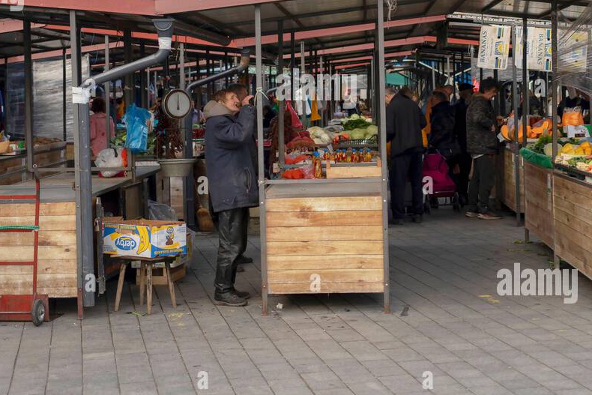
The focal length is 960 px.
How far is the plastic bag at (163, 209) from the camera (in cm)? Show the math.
Edges: (148, 212), (176, 213)
True size ≈ 28.5 cm
Size in pixels = √((176 - 148)² + (213 - 212)²) = 28 px
Distance = focal length × true size / size in pixels = 960 × 28.5 / 28 = 977.1 cm
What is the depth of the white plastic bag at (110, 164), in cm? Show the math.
Edges: (108, 147), (108, 177)
True size ≈ 31.9 cm
Size in pixels = 177 - 147 = 30 px
Distance = focal length × true size / size in pixels = 960 × 31.9 / 30 = 1020.8 cm
